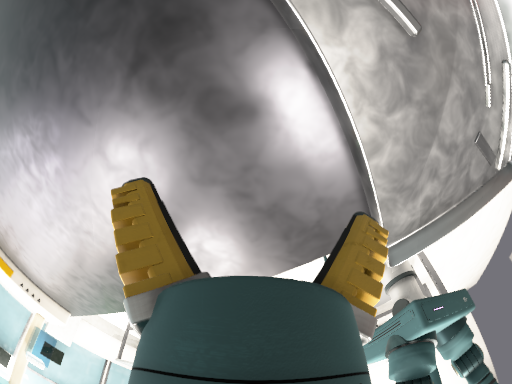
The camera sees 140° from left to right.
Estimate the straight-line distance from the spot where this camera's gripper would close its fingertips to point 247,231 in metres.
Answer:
0.27

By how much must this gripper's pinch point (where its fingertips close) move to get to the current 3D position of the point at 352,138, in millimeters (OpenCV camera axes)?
(125, -83, 125)

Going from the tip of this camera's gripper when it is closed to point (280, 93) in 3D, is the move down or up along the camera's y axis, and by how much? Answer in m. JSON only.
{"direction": "up", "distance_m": 0.143}

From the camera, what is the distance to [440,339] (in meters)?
0.37

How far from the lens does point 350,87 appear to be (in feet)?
0.77

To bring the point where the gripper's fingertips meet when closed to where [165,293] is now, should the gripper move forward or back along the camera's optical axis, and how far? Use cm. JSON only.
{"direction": "back", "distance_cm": 7.1}

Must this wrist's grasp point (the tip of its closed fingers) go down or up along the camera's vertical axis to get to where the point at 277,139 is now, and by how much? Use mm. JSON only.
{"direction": "up", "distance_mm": 88}

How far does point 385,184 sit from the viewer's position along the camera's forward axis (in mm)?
316

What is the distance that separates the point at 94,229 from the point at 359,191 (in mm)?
572

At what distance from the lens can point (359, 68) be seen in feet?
0.72

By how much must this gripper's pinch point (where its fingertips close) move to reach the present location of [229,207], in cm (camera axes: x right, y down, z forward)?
(-4.3, 1.1, 23.2)

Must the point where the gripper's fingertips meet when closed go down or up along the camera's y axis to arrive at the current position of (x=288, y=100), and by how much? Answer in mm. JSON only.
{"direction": "up", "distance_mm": 135}

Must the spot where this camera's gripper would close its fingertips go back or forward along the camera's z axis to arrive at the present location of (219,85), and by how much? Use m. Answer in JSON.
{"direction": "forward", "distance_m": 0.128}

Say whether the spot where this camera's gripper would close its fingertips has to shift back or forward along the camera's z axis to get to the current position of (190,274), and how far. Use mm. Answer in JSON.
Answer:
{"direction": "back", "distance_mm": 56}

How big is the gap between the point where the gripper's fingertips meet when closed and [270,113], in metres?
0.19

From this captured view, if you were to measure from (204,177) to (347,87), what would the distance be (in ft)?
0.81

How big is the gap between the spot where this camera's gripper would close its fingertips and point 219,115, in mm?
196

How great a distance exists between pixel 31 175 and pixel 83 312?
38.58 inches

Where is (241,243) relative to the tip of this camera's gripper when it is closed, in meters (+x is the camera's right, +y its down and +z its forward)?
(-0.027, 0.085, 0.280)

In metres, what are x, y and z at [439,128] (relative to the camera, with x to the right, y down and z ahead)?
(0.320, -0.111, 0.254)
